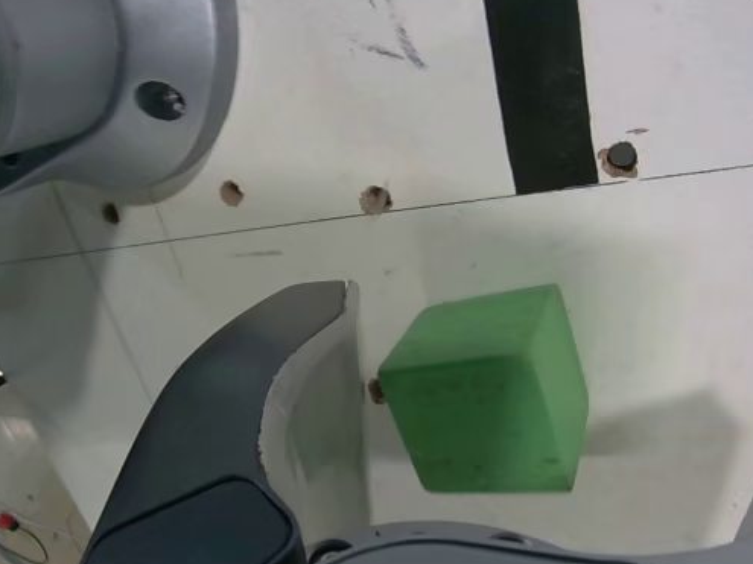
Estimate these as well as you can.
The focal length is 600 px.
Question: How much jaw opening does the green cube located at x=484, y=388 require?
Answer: To fit around the green cube located at x=484, y=388, the fingers should spread 2.2 inches.

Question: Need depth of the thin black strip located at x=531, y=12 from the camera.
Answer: The thin black strip located at x=531, y=12 sits 5.3 inches from the camera.

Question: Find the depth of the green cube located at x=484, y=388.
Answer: The camera sees the green cube located at x=484, y=388 at a depth of 5.6 inches.

